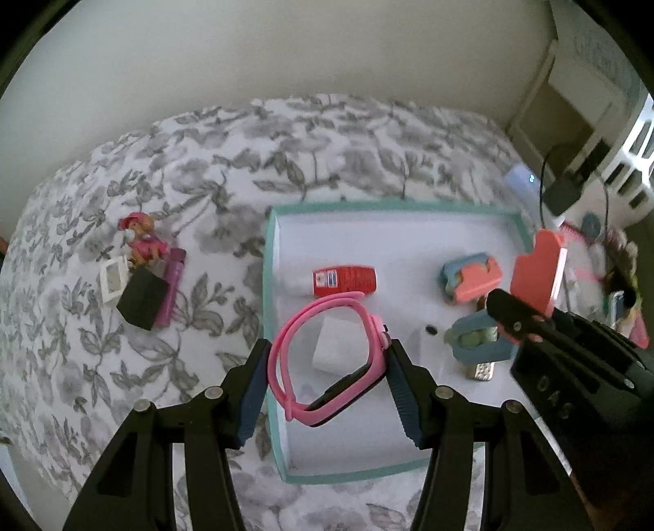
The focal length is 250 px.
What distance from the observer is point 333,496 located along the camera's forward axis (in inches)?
6.07

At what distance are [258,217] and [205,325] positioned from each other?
0.120 meters

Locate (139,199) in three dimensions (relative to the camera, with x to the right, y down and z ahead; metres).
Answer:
(-0.251, -0.110, 0.257)

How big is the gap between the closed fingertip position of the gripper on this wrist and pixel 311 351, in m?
0.075

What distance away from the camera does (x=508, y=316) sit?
10.4 cm

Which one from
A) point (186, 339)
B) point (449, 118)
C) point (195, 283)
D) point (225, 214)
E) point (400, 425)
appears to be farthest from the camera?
point (449, 118)

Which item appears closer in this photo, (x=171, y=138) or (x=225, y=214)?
(x=225, y=214)

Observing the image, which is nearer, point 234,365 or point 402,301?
point 234,365

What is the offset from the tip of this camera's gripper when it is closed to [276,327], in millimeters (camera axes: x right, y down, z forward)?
(-40, 4, 71)

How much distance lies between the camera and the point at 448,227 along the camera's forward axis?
0.821ft

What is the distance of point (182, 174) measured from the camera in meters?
0.273

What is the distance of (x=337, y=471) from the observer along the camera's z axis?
0.164m

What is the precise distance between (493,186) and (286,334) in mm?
350

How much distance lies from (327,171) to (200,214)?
0.499 feet

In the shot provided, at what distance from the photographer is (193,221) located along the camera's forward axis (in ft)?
0.809

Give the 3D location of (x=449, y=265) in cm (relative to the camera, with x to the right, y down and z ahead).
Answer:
(11.5, -1.4, 21.3)

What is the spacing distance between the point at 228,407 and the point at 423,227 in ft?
0.798

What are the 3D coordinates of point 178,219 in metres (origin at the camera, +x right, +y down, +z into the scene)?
(-0.169, -0.070, 0.248)

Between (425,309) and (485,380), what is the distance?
91mm

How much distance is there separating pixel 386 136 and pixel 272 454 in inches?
15.59

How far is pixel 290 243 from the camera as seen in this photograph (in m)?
0.236

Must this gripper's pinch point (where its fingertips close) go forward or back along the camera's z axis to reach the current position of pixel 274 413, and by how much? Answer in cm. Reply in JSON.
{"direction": "forward", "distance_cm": 3.0}

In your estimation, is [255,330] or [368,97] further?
[368,97]

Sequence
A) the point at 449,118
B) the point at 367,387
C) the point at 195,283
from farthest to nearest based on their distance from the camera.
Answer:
the point at 449,118 → the point at 195,283 → the point at 367,387

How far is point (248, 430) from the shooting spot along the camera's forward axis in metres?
0.073

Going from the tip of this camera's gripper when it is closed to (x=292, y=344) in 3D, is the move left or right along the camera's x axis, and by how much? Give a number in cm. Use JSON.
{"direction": "left", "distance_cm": 2.7}

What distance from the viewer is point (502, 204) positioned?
0.274 metres
